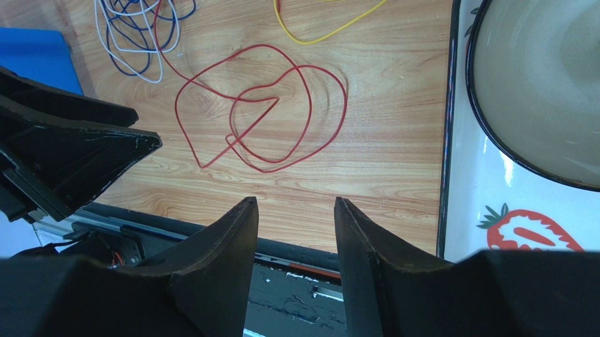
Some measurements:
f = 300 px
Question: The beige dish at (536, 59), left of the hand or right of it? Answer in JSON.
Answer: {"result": "right"}

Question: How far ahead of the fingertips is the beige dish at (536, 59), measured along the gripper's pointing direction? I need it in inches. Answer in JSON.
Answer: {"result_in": 3.1}

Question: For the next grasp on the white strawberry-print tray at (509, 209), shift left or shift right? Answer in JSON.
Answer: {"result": "right"}

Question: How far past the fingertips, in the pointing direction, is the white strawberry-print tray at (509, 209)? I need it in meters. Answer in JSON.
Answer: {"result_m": 0.034}

